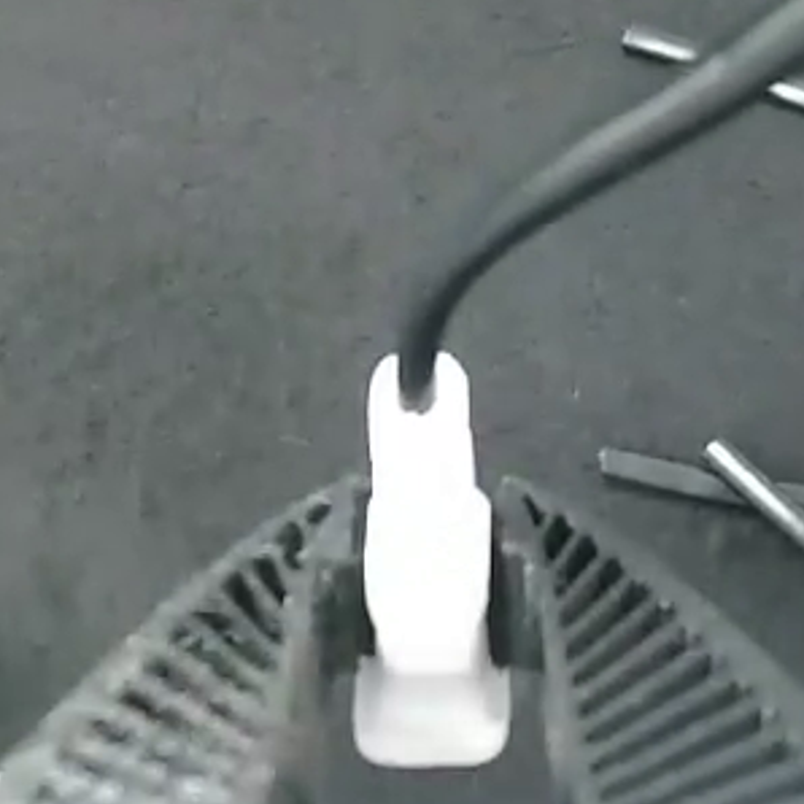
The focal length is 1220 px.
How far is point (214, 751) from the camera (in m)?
0.09
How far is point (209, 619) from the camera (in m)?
0.11
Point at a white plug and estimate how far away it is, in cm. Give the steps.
Position in the image: (427, 551)
Edge pixels: (365, 559), (492, 559)
Span in pixels = 492 - 365 = 127 px
True span: about 1.3 cm
Depth = focal length * true span / span in pixels = 1220 * 1.3 / 127 = 12.5 cm
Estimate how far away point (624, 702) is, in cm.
9.7
